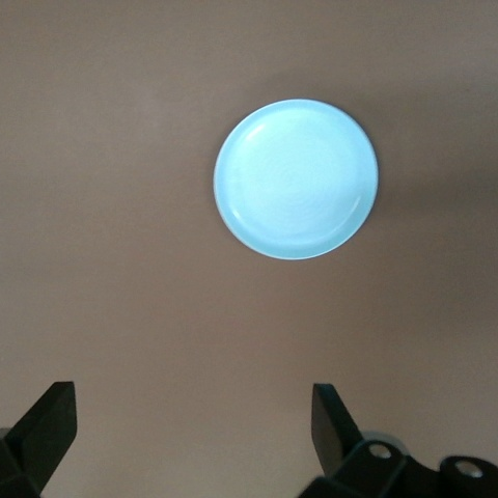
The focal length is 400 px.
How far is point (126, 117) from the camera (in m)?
0.495
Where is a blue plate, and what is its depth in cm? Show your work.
Pixel: (295, 175)
Opposite edges: (214, 179), (377, 179)
Size in the image = 377 − 214 = 163 px
Actual size ≈ 18.7 cm
Distance from the camera = focal length × actual size / size in the image = 400 × 18.7 / 163 = 45.9 cm
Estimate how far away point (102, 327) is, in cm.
60.2
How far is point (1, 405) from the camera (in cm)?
69.0
